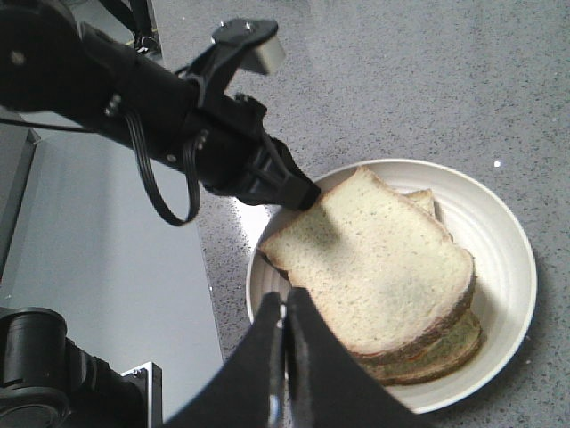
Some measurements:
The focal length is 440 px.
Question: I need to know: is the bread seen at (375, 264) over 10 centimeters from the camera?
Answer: yes

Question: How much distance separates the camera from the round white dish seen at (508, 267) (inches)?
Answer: roughly 11.9 inches

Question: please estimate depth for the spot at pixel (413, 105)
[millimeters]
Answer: roughly 467 millimeters

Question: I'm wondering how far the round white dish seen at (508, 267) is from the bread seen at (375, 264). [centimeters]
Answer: roughly 9.3 centimeters

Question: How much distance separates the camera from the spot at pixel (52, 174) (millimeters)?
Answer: roughly 2611 millimeters

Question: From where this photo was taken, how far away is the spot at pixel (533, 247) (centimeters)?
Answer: roughly 31.7 centimeters

